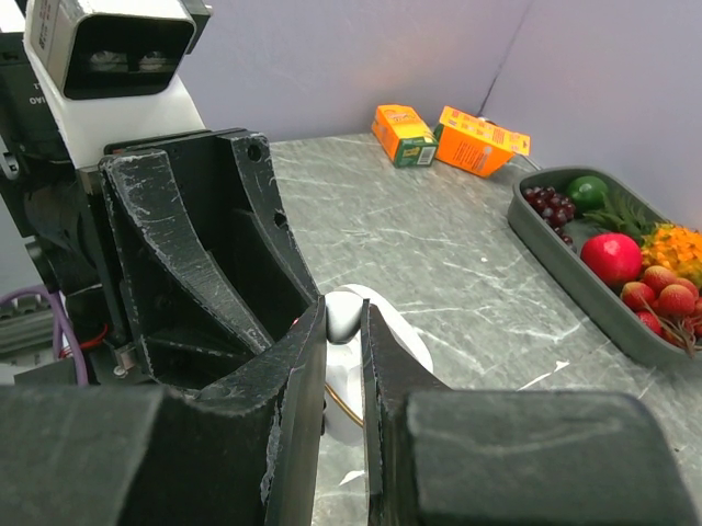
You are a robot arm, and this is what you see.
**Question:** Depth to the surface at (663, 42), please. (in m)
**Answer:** around 0.645 m

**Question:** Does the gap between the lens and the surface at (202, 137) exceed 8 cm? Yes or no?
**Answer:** yes

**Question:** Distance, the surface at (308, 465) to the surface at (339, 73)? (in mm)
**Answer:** around 713 mm

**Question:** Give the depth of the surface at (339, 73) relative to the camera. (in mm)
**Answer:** around 715 mm

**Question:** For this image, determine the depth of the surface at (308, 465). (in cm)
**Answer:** around 9.9 cm

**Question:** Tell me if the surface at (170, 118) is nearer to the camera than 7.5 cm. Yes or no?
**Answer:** no

